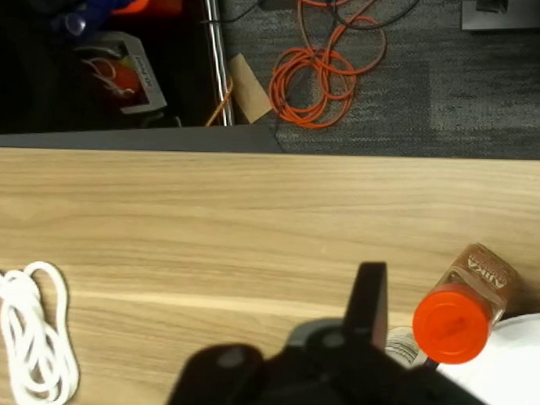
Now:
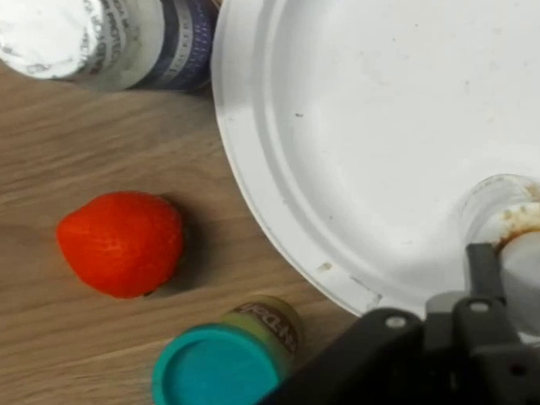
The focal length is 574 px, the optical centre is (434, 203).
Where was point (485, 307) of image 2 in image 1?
on the gripper
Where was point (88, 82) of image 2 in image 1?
out of view
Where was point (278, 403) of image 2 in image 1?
on the gripper
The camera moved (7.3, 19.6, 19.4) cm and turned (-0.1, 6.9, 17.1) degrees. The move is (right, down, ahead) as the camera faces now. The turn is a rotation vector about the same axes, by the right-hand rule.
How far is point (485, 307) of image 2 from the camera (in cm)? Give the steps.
In image 1: it moves with the camera, so can't triangulate
Depth ≈ 12.7 cm
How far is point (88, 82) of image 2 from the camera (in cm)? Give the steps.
In image 1: out of view, so can't triangulate
Depth ≈ 18.1 cm
